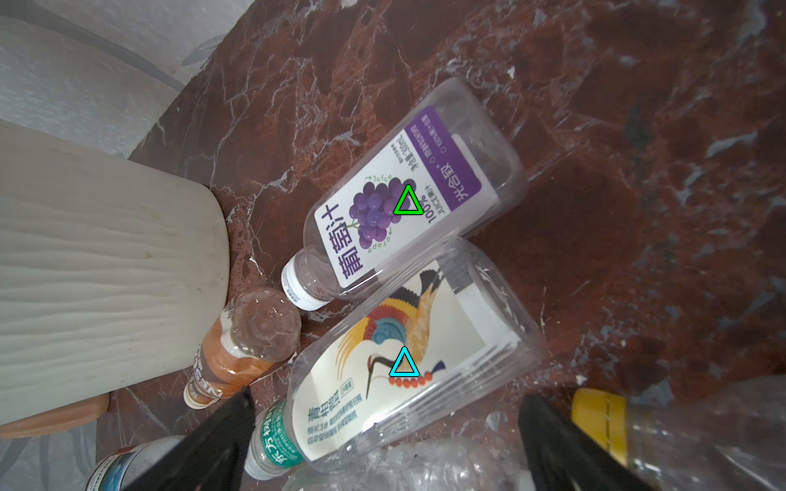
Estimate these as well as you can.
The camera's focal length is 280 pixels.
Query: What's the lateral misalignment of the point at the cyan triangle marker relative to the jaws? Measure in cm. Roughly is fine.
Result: 1 cm right
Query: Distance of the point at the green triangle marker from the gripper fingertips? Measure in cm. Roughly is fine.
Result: 9 cm
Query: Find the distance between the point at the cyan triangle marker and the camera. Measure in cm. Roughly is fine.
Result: 11 cm
